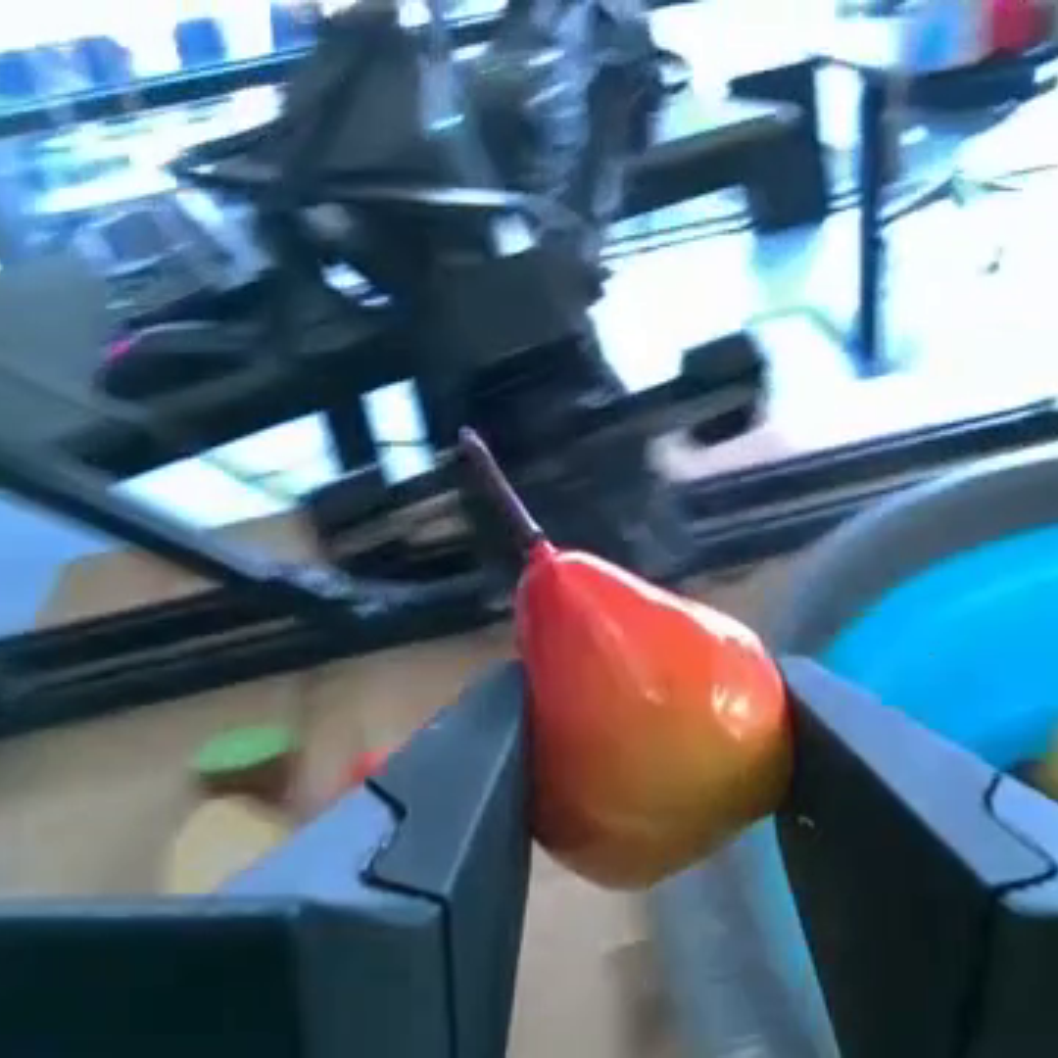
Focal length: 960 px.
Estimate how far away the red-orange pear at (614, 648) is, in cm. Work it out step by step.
Real size: about 2.3 cm
Endpoints: (523, 665), (740, 625)
Size in pixels = sqrt((740 - 523)^2 + (665 - 625)^2) = 221 px
Depth = focal length * real size / size in pixels = 960 * 2.3 / 221 = 10.0 cm
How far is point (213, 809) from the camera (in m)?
0.422
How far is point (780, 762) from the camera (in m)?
0.093
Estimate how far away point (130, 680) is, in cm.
53.8
